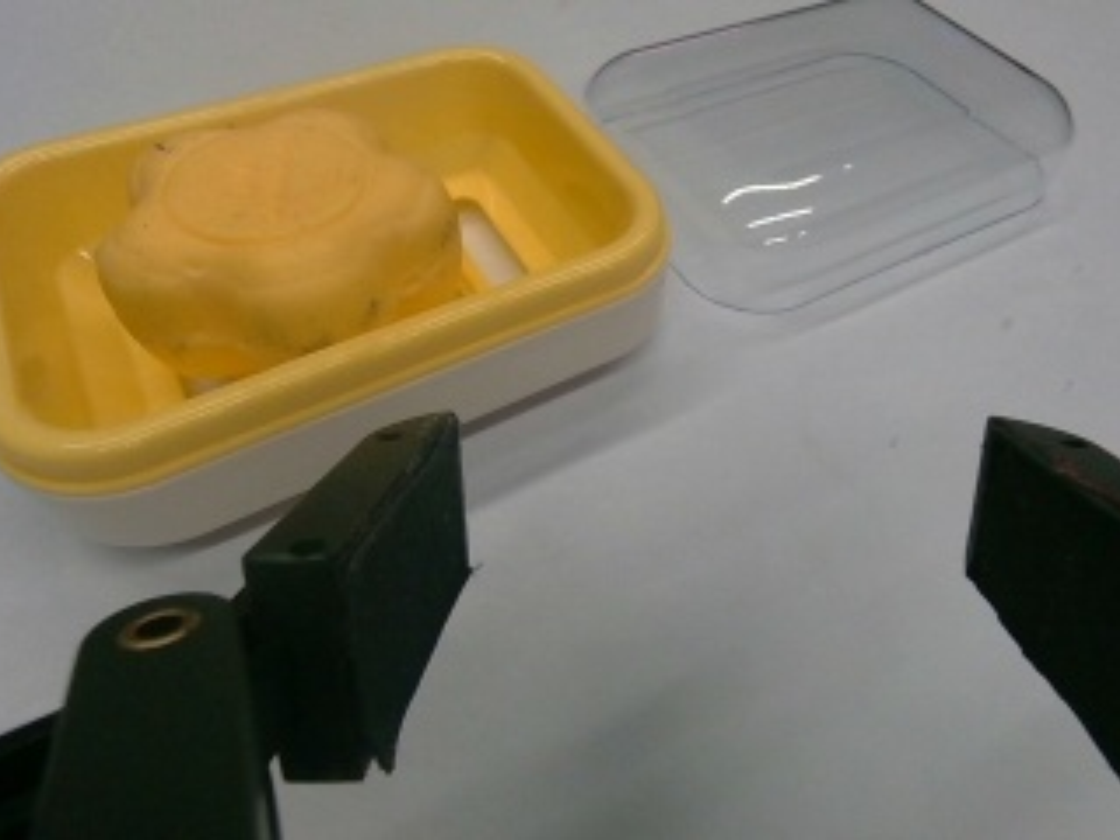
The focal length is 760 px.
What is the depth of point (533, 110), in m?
0.188
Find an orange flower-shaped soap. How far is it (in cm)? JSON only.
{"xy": [278, 218], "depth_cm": 13.6}
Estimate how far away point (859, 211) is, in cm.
22.1
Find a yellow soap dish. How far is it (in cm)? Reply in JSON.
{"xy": [586, 176], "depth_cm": 17.6}
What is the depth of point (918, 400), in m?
0.181
